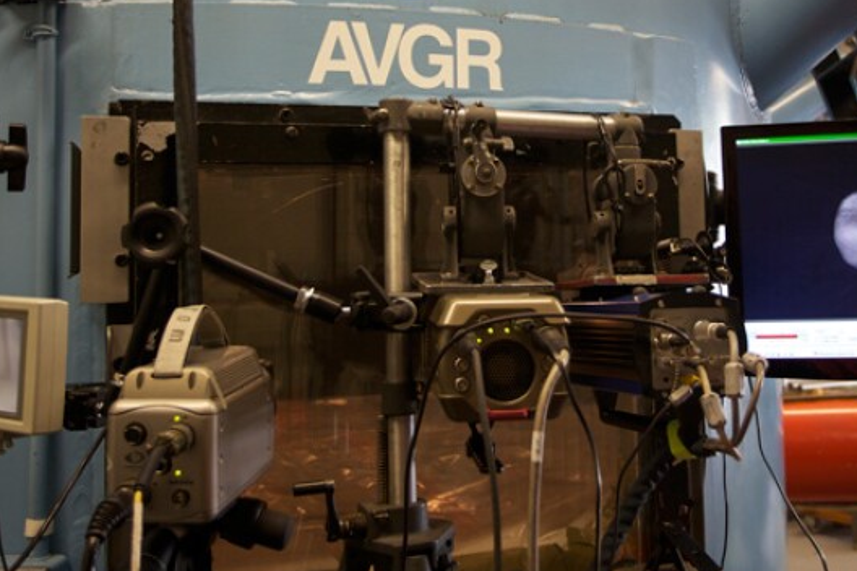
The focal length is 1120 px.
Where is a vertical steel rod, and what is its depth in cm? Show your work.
Position in the image: (395, 287)
Edge pixels: (391, 122), (401, 505)
Size in pixels = sqrt((401 - 391)^2 + (505 - 122)^2) = 383 px
Real size: about 42.0 cm
Depth = focal length * real size / size in pixels = 1120 * 42.0 / 383 = 122.8 cm
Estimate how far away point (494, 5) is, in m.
1.435
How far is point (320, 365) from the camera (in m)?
1.334
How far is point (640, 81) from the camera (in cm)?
151.5
